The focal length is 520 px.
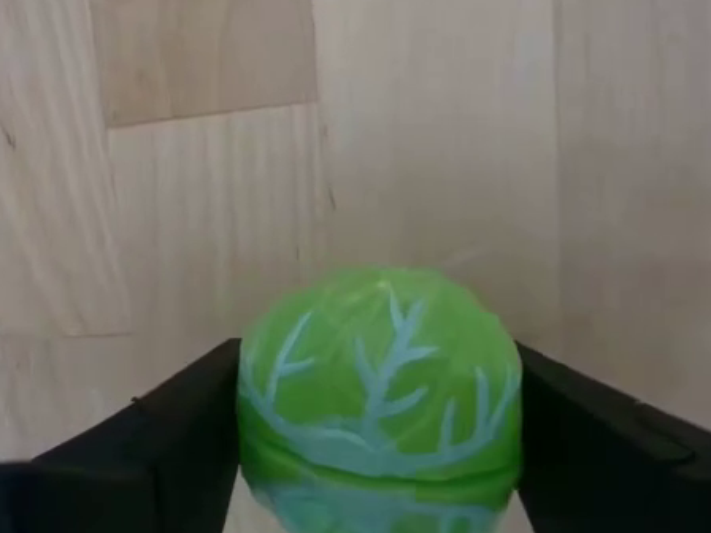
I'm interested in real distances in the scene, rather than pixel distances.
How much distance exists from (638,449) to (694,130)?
7.2cm

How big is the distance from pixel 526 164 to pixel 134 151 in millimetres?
84

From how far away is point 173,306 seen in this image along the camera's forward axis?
115mm

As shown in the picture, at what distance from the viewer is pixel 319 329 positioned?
0.078 m

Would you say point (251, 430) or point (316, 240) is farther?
point (316, 240)

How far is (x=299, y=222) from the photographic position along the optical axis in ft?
0.365

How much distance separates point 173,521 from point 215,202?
68 mm

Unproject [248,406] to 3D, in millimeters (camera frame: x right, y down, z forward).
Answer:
(-17, 22, 81)

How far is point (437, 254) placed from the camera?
0.111 metres

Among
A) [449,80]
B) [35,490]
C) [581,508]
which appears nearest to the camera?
[35,490]

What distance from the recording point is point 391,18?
10.5 cm

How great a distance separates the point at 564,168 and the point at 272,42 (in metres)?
0.065

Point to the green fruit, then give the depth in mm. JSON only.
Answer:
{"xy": [378, 387], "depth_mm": 74}

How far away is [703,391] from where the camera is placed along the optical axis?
112 millimetres

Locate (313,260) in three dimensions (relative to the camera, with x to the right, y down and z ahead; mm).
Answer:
(-9, -1, 112)

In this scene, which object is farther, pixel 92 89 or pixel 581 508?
pixel 92 89

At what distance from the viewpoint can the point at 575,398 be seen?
0.076m

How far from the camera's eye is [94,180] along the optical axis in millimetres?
112
